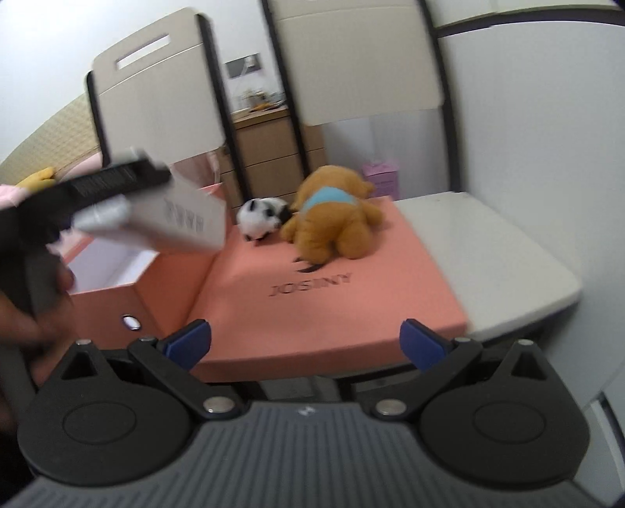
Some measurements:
**Question:** Give the 3D distance separating pixel <364, 114> and pixel <466, 93>.
Options: 965 millimeters | 212 millimeters | 452 millimeters
**Answer:** 212 millimeters

**Question:** How far off is pixel <500, 277> from pixel <66, 169>?
Options: 326 millimeters | 1924 millimeters | 590 millimeters | 1065 millimeters
**Answer:** 1924 millimeters

**Question:** Can you tell how far pixel <66, 169> is from the camera?
Options: 815 millimeters | 1221 millimeters | 543 millimeters
**Answer:** 1221 millimeters

**Question:** Tell me if pixel <250, 113> is nearer to the camera than 700 millimeters.
Options: No | Yes
**Answer:** No

**Question:** What is the distance between pixel <104, 299> and pixel <250, 113>, measured point to point?
Options: 702 millimeters | 984 millimeters
**Answer:** 984 millimeters

**Question:** what is distance of pixel <126, 214> to the camera
Options: 77 millimeters | 157 millimeters
**Answer:** 157 millimeters

